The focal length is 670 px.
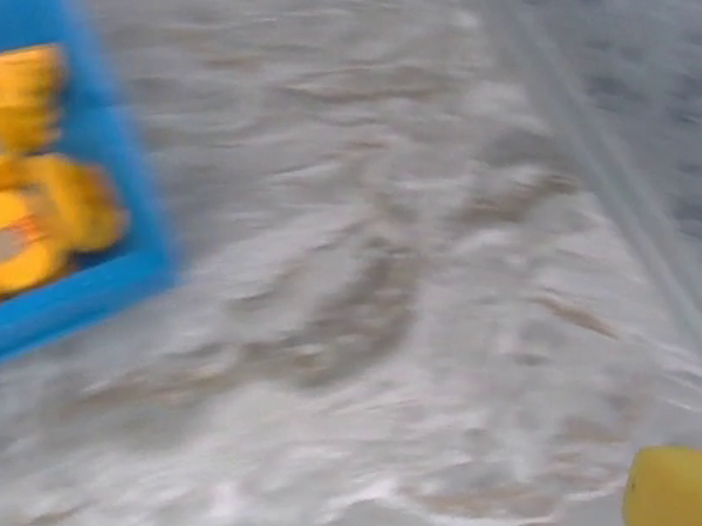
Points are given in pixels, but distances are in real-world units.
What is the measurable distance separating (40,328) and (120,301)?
41 millimetres

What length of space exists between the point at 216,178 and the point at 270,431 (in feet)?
0.52

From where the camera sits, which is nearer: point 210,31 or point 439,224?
point 439,224

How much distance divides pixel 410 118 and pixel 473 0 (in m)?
0.12

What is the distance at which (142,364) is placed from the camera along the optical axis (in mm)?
362

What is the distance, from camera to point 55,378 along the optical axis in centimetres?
35.3

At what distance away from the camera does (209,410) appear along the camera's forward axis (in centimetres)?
35.7

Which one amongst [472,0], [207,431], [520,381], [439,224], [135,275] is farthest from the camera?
[472,0]

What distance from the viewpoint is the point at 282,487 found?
34.6 centimetres

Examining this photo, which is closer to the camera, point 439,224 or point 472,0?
point 439,224

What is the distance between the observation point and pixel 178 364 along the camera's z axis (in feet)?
1.20

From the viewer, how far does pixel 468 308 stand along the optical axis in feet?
1.31

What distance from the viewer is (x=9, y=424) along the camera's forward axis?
340 mm

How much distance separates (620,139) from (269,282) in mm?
302

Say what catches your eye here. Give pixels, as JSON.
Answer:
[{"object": "metal corner post", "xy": [598, 149]}]

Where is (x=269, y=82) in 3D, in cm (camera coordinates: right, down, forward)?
(-5.6, -12.3, 44.9)

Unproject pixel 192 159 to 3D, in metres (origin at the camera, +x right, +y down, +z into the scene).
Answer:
(-0.102, -0.066, 0.418)

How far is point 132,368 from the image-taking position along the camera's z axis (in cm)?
36.1
